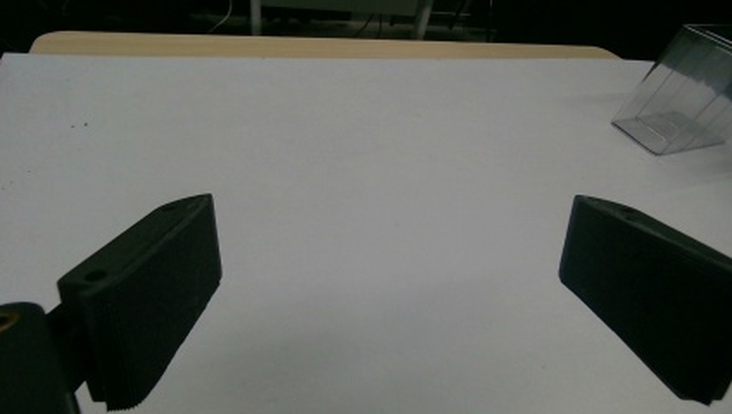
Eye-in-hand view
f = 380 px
camera range to point (404, 268): 0.222 m
point (522, 342) or point (627, 309) nearer camera: Point (627, 309)
distance from camera to point (23, 190): 0.214 m
